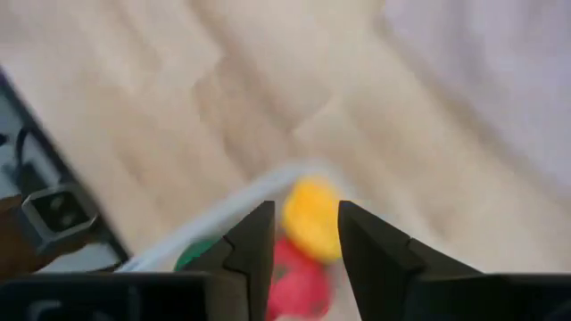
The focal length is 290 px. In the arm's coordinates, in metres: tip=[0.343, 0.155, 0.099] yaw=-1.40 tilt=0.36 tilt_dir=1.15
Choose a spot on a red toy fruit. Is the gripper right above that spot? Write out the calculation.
Red toy fruit: pixel (300, 294)
Going straight down, the gripper lands at: (343, 165)
Error right in the picture: about -0.020 m
Error up in the picture: about -0.081 m
Picture right, in the arm's axes = (cos(yaw), sin(yaw)) = (cos(-1.40), sin(-1.40)) = (0.170, -0.985)
Picture up, in the arm's axes = (-sin(yaw), cos(yaw)) = (0.985, 0.170)
Move = error right * picture right + error up * picture up = -0.020 * (0.170, -0.985) + (-0.081) * (0.985, 0.170) = (-0.083, 0.006) m
Goal = tip + move = (0.343, 0.155) + (-0.083, 0.006) = (0.260, 0.161) m
Distance to move = sqrt((-0.083)^2 + 0.006^2) = 0.083 m
Lined up (within 0.02 m)? 0.083 >= 0.02, so no
